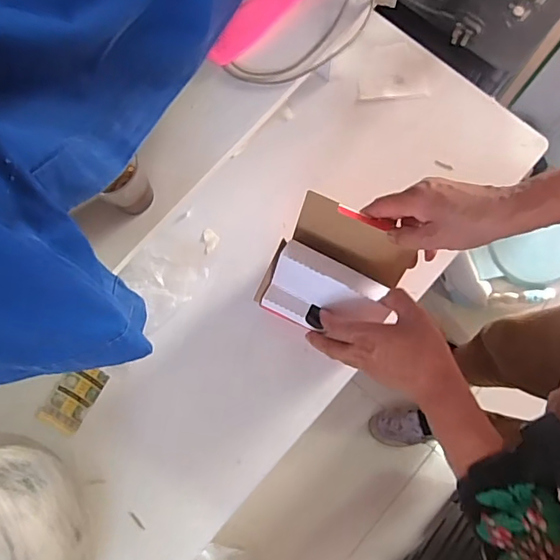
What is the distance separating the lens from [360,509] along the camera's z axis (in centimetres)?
126.4

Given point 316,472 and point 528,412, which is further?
point 316,472

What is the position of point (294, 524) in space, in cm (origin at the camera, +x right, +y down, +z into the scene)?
(3.7, 60.6, 123.0)

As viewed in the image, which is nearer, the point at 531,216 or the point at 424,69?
the point at 531,216

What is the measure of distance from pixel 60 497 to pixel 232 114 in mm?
451

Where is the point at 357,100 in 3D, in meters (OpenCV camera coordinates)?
(0.104, -0.241, 0.667)

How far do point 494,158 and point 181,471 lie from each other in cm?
55.5

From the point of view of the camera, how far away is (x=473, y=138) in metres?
0.651

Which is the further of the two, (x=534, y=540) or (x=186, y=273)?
(x=186, y=273)

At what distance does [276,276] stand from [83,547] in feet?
1.152

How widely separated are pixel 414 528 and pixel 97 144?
1.222 meters

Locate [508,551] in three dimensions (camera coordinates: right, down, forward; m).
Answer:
(0.156, 0.185, 0.338)

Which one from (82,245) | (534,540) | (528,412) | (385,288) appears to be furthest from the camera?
(528,412)

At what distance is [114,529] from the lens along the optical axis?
0.566 metres

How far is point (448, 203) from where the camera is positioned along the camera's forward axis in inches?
17.17

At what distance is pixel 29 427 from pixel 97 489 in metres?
0.111

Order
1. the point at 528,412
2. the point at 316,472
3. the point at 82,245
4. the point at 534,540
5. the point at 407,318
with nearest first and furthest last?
the point at 534,540 < the point at 82,245 < the point at 407,318 < the point at 528,412 < the point at 316,472

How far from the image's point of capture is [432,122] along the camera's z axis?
0.659 metres

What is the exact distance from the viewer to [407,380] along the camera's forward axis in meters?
0.434

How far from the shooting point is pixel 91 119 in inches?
17.46

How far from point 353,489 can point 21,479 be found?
947 mm

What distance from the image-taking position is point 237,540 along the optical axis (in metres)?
1.166

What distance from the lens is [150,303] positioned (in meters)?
0.595
